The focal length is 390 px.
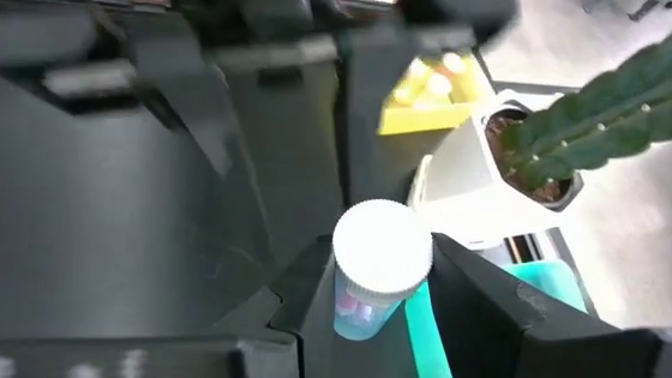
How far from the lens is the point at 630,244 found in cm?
179.4

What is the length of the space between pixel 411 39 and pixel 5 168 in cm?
36.3

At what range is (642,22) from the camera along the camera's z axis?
8.976 ft

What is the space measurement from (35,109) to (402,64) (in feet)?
1.222

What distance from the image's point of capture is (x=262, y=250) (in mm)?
375

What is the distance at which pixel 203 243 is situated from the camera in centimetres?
36.0

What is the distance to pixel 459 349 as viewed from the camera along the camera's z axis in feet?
0.271

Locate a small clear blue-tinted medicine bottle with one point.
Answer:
(376, 269)

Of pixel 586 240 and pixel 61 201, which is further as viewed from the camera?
pixel 586 240

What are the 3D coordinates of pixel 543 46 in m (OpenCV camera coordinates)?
(1.192, -0.822, 2.187)

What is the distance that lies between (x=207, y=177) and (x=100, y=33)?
0.282 m

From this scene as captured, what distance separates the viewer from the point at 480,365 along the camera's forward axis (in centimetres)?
7.2

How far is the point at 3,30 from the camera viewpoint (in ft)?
0.374

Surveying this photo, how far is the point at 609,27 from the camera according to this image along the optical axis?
8.368 feet

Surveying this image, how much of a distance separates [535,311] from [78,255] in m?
0.358

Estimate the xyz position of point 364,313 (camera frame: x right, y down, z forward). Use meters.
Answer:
(0.008, 0.035, 0.109)

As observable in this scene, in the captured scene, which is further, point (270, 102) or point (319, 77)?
point (319, 77)

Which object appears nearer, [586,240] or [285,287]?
[285,287]
